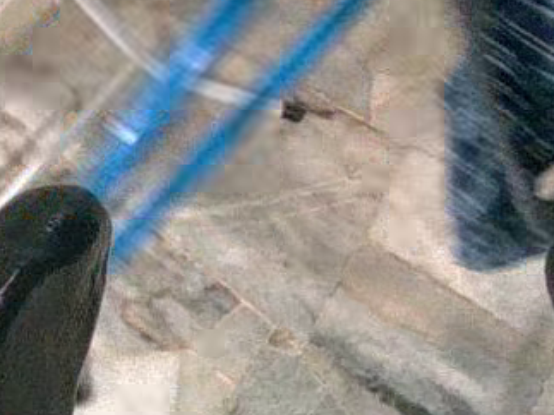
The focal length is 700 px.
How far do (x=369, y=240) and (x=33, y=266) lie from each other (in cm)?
85.0

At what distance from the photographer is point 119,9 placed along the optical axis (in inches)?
49.22

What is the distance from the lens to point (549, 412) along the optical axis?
76.6 cm

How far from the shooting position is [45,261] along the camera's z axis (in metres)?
0.078

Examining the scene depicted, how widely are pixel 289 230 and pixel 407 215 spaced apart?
0.158 metres

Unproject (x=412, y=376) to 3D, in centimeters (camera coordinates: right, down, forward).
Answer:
(15.8, 19.6, 81.9)

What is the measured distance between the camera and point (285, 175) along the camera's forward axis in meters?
0.990

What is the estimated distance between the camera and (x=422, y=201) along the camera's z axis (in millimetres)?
925

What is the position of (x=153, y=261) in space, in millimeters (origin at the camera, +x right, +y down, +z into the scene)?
(-169, 74, 972)

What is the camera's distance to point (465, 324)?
2.733 ft

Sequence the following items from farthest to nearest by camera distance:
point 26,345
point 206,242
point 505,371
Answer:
point 206,242
point 505,371
point 26,345

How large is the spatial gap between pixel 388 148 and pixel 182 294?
1.132ft

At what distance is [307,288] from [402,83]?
34.6 cm

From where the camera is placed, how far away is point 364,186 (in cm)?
95.5

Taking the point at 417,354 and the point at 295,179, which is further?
the point at 295,179

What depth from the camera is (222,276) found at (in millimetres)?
935

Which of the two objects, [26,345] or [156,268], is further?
[156,268]

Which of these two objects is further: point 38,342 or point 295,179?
point 295,179

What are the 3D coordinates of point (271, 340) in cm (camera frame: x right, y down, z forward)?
(-0.6, 16.5, 87.9)

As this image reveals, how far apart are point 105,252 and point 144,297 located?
86.8 cm

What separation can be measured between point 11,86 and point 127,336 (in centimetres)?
54.8

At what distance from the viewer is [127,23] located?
122.6 centimetres

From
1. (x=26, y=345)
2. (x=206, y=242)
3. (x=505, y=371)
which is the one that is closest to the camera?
(x=26, y=345)
